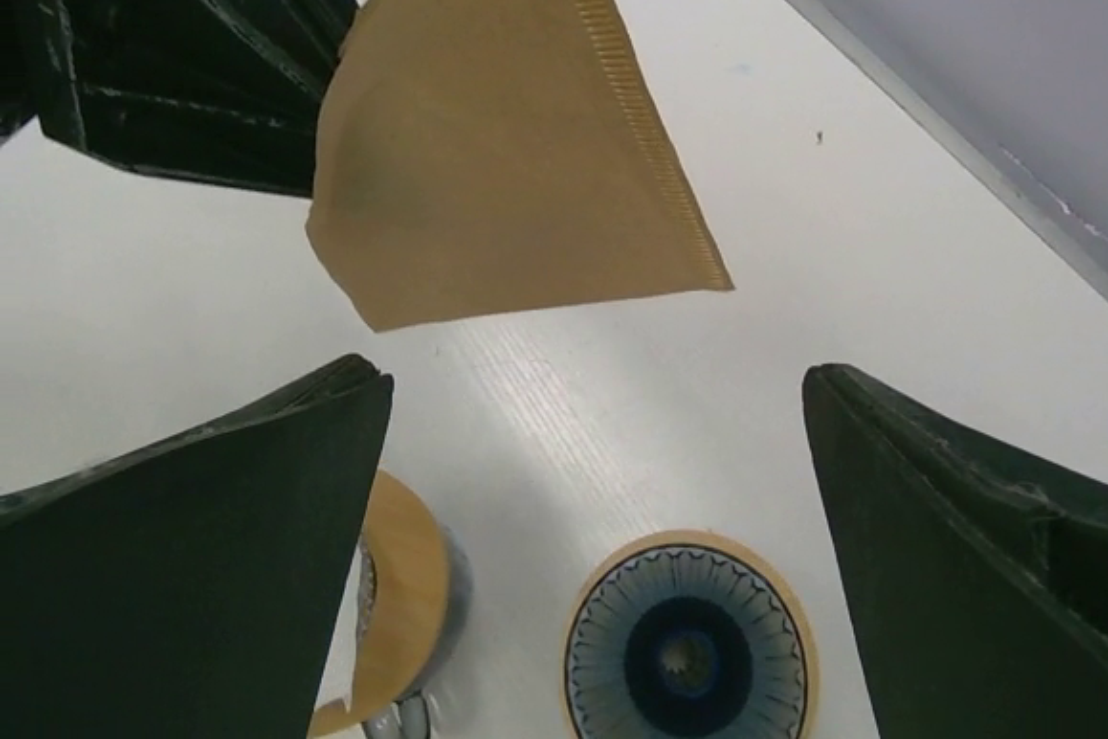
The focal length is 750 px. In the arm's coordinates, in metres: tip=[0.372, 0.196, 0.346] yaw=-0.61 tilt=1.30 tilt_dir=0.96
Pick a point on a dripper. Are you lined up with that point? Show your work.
Dripper: pixel (689, 653)
Going straight down, the gripper lands at: (605, 534)
Gap right in the image ≈ 0.041 m
Gap up in the image ≈ -0.063 m
Image right, in the arm's axes = (cos(yaw), sin(yaw)) = (cos(-0.61), sin(-0.61)) = (0.820, -0.573)
Image up, in the arm's axes = (-sin(yaw), cos(yaw)) = (0.573, 0.820)
Move = gap right × image right + gap up × image up = 0.041 × (0.820, -0.573) + (-0.063) × (0.573, 0.820) = (-0.002, -0.075) m
Target = tip + move = (0.372, 0.196) + (-0.002, -0.075) = (0.370, 0.121) m
Distance to move = √((-0.002)² + (-0.075)²) = 0.075 m
Lined up (within 0.02 m)? 0.075 ≥ 0.02, so no
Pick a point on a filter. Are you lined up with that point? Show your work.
Filter: pixel (506, 127)
Going straight down, the gripper lands at: (605, 534)
Gap right in the image ≈ -0.019 m
Gap up in the image ≈ 0.052 m
Image right, in the arm's axes = (cos(yaw), sin(yaw)) = (cos(-0.61), sin(-0.61)) = (0.820, -0.573)
Image up, in the arm's axes = (-sin(yaw), cos(yaw)) = (0.573, 0.820)
Move = gap right × image right + gap up × image up = -0.019 × (0.820, -0.573) + 0.052 × (0.573, 0.820) = (0.014, 0.054) m
Target = tip + move = (0.372, 0.196) + (0.014, 0.054) = (0.386, 0.250) m
Distance to move = √(0.014² + 0.054²) = 0.056 m
Lined up (within 0.02 m)? 0.056 ≥ 0.02, so no
